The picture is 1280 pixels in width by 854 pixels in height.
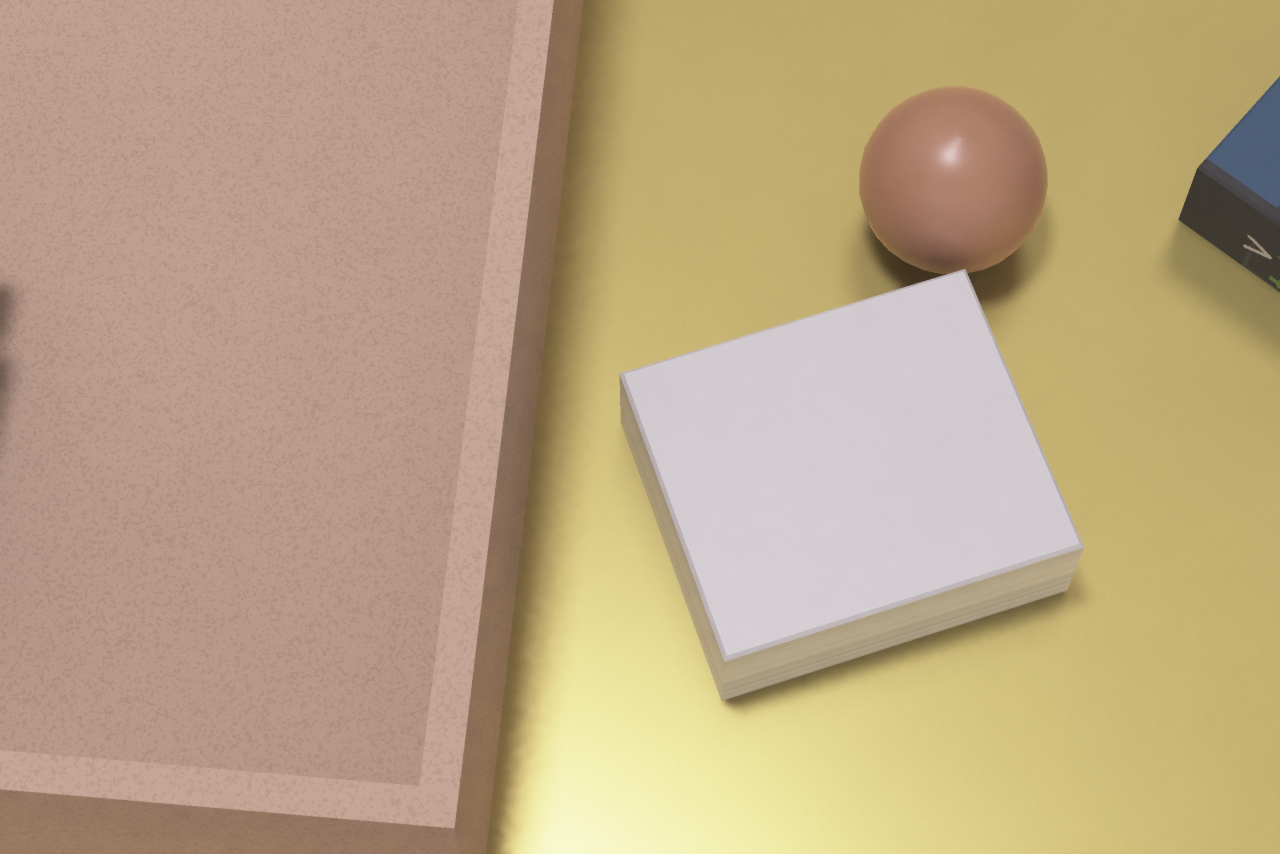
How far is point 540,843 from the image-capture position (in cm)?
59.0

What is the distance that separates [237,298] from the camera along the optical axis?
639mm

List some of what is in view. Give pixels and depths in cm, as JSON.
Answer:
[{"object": "ball", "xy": [953, 180], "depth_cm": 60.9}]

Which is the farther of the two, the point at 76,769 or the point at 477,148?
the point at 477,148

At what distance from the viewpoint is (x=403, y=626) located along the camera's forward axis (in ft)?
1.99

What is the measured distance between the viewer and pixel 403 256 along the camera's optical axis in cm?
64.4

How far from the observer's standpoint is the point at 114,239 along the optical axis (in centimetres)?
64.6

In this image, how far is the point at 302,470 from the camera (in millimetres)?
622

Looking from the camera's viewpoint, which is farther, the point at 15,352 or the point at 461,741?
the point at 15,352

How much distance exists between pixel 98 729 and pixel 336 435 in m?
0.08

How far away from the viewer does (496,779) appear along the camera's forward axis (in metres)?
0.59

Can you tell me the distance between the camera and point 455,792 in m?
0.52

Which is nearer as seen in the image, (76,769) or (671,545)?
(76,769)

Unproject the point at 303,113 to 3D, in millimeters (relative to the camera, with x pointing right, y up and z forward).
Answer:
(-80, 75, 659)

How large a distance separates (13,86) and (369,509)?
142 millimetres

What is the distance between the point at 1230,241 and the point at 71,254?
0.27 meters

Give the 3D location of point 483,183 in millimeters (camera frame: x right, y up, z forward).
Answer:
(-37, 57, 652)

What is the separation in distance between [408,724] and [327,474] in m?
0.06
